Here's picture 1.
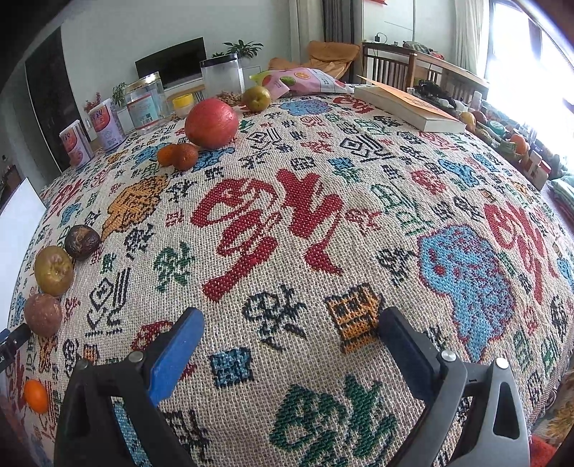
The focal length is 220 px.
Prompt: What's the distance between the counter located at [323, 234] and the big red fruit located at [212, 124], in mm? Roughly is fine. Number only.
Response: 178

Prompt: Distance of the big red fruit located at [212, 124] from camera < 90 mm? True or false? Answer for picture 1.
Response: false

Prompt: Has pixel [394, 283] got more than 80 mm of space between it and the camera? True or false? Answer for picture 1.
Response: true

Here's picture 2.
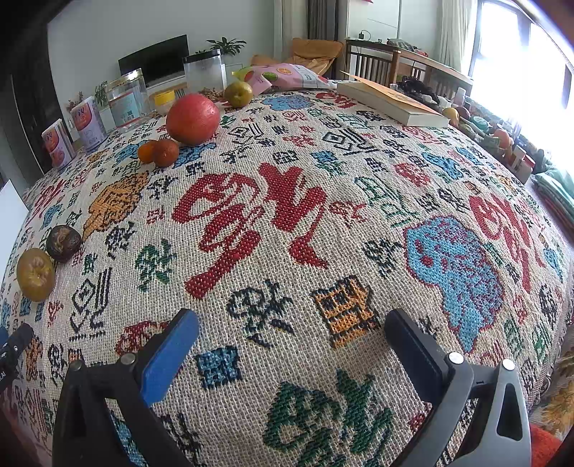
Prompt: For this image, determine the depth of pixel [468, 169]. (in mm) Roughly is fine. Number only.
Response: 214

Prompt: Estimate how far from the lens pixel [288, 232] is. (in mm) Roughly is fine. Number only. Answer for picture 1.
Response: 154

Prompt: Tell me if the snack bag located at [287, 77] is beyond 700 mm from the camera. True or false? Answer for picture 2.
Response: false

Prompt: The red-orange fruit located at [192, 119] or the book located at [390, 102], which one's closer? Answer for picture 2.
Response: red-orange fruit

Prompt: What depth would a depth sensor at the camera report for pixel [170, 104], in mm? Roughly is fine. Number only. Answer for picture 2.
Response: 336

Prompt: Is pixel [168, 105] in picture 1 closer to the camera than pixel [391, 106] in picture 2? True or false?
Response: false

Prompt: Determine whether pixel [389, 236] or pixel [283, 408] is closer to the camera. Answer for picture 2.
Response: pixel [283, 408]

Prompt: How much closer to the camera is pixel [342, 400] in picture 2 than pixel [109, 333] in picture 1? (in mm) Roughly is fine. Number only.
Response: 24

